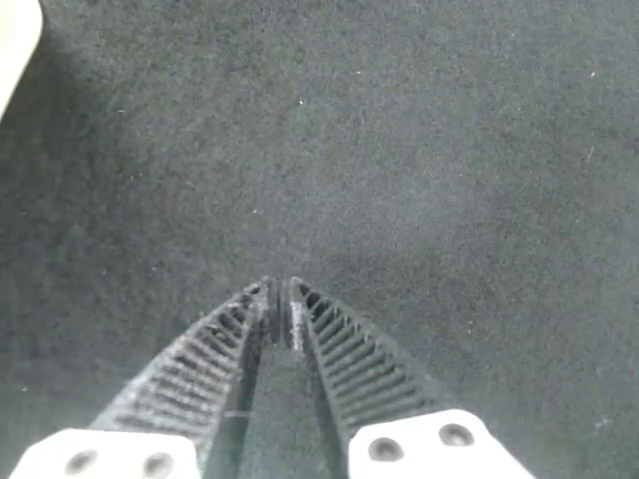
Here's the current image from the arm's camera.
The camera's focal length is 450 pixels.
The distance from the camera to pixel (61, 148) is 14.7 centimetres.
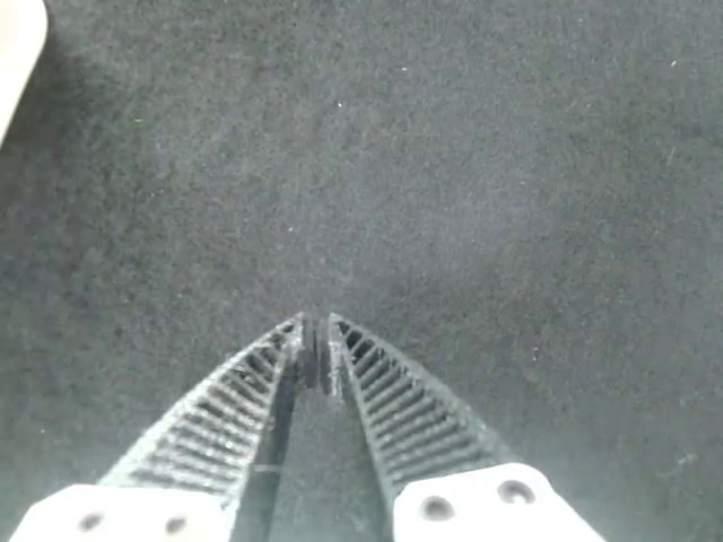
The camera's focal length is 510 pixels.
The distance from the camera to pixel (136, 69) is 15.3 centimetres.
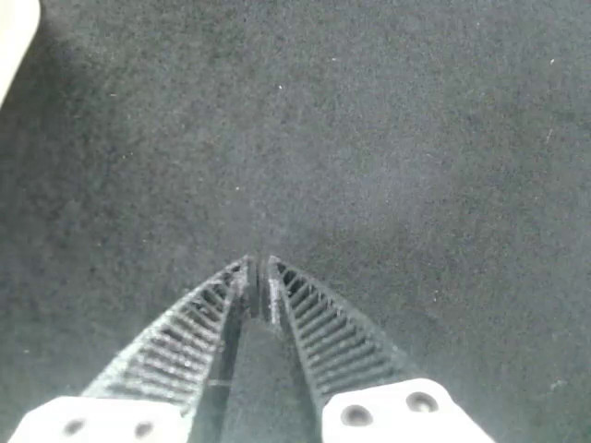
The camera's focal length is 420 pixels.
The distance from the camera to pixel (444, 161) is 17.4 centimetres.
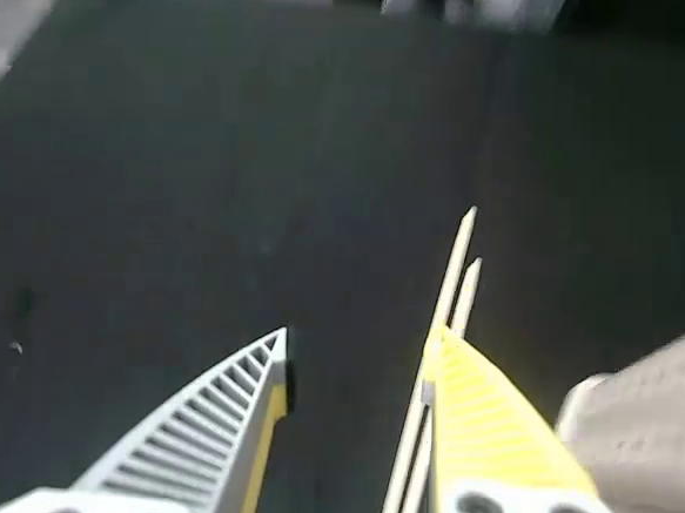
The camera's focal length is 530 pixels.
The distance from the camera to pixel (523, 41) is 37.3 centimetres.
